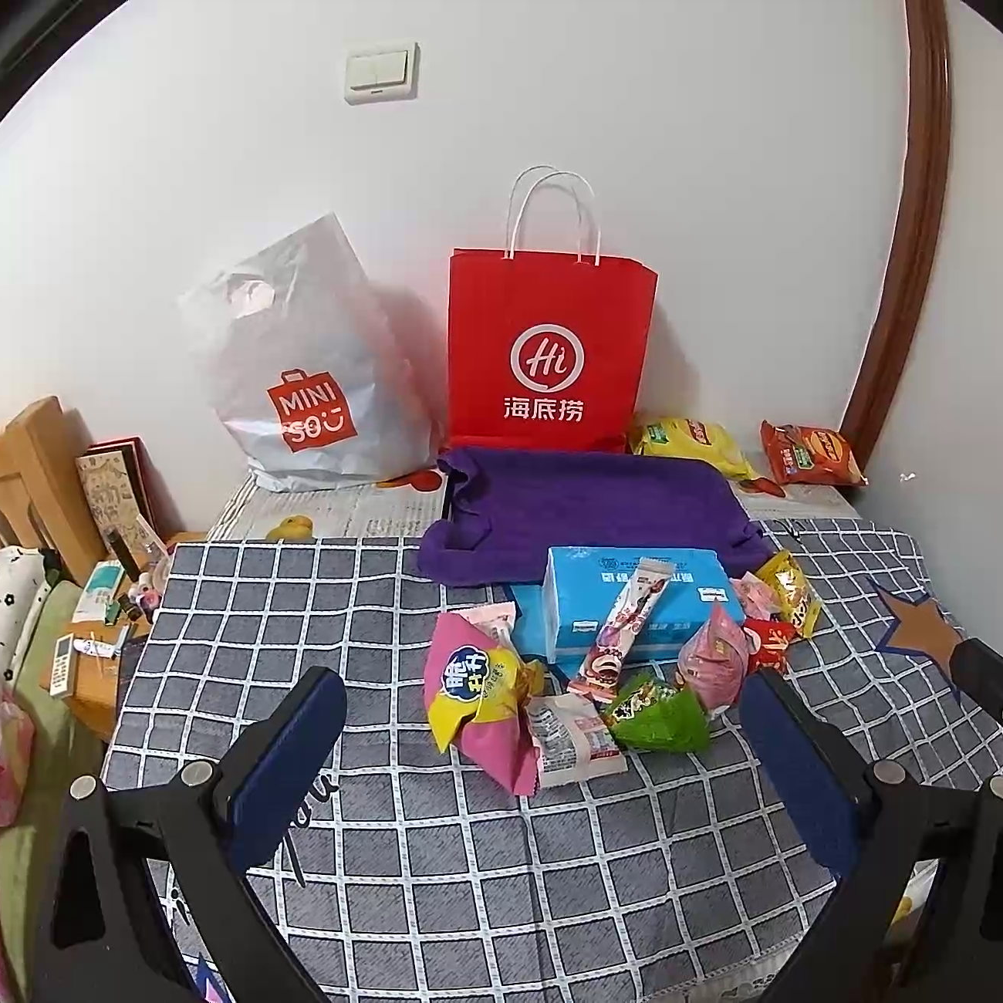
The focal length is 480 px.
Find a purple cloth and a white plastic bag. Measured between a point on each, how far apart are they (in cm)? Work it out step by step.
Purple cloth: pixel (511, 503), depth ≈ 54.4 cm
White plastic bag: pixel (305, 374), depth ≈ 44.1 cm
Offset in the image plane ≈ 25.5 cm
Depth offset = 54.4 - 44.1 = 10.3 cm
Straight-line distance = √(offset in the image plane² + depth offset²) = √(25.5² + 10.3²) = 27.5 cm
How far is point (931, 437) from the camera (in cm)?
55.5
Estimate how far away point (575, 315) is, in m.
0.486
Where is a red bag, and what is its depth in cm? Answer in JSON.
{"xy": [545, 332], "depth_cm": 49.9}
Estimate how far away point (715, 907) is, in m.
0.220
